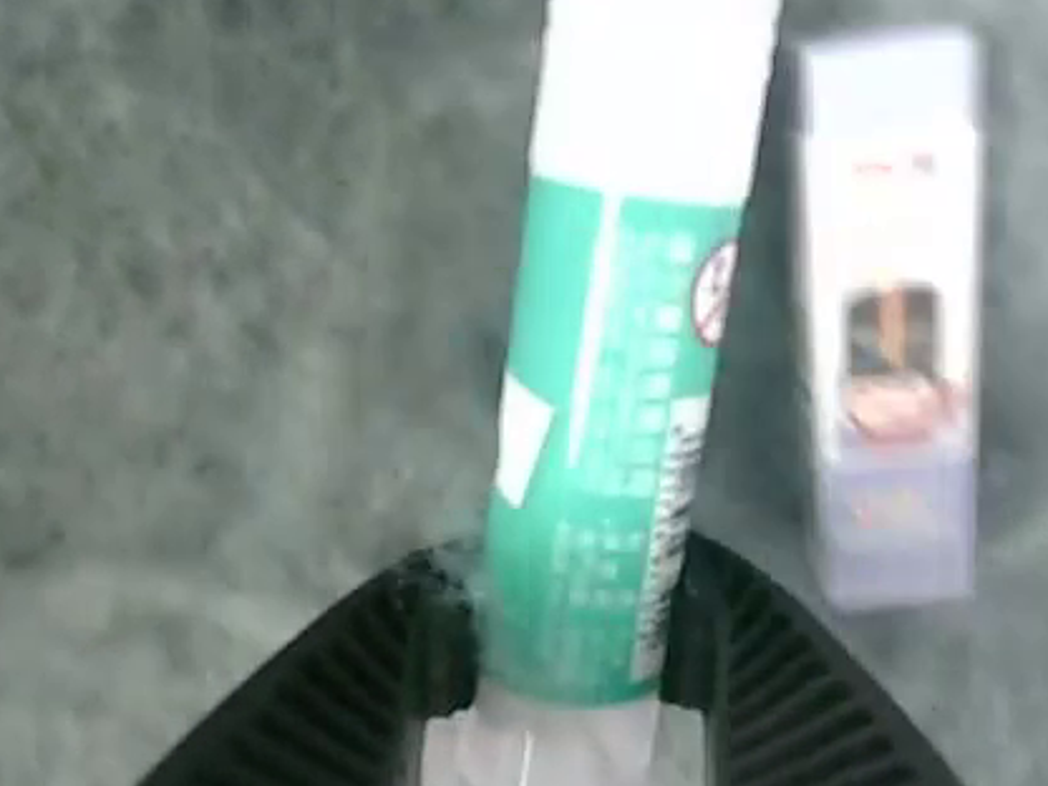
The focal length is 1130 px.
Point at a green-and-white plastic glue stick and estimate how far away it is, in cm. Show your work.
Position in the image: (615, 391)
Edges: (510, 351), (712, 382)
Apparent span = √((712 − 510)² + (382 − 351)²) = 204 px
Physical span ≈ 2.0 cm
Depth = focal length × physical span / apparent span = 1130 × 2.0 / 204 = 11.1 cm
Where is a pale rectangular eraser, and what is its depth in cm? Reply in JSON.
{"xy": [888, 323], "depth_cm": 11.5}
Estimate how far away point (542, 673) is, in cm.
11.3
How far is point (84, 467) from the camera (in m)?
0.13
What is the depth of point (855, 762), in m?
0.10
